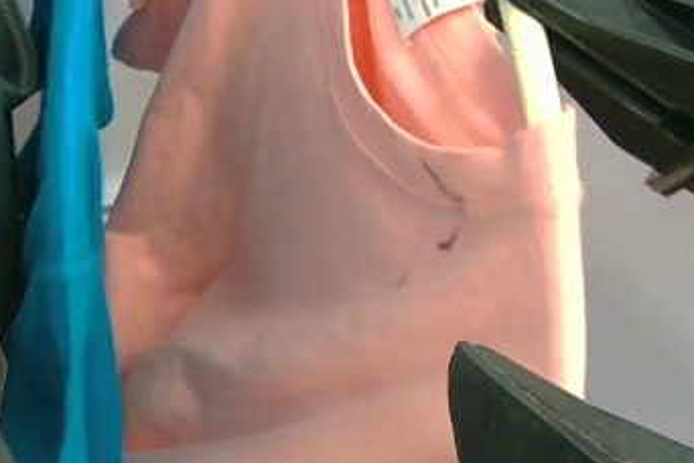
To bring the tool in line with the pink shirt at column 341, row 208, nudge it right.
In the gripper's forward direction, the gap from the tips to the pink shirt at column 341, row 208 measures 5.9 inches.
